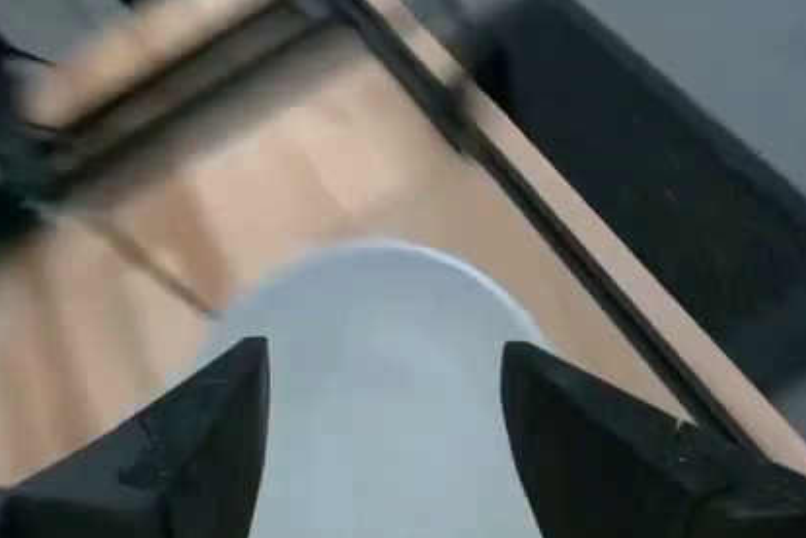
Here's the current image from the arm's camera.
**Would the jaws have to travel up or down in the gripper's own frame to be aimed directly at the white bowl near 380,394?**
Down.

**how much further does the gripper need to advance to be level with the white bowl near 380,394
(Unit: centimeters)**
~13.9 cm.

